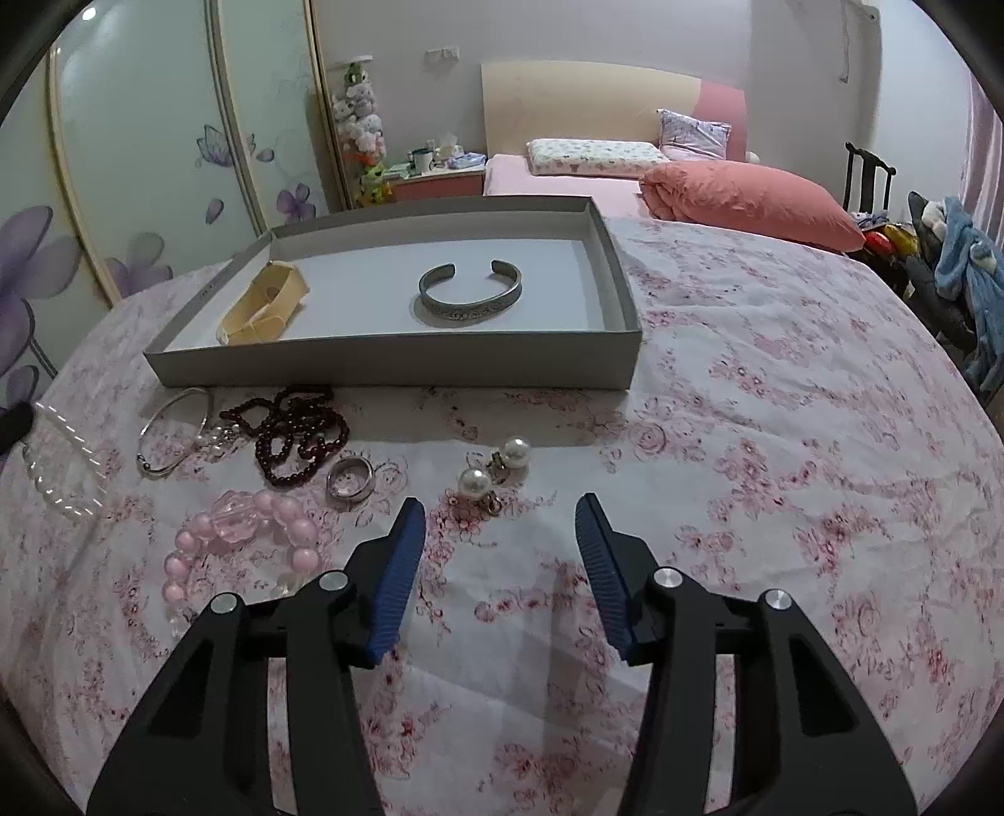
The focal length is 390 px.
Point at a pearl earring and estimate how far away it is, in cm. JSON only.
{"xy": [475, 483], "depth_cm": 14.3}
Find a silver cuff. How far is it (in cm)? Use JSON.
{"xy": [482, 307], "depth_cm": 22.6}
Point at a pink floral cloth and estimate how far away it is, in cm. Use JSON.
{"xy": [792, 437], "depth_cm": 15.4}
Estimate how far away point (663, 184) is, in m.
1.03
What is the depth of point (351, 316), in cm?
24.5
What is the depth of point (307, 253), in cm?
33.3
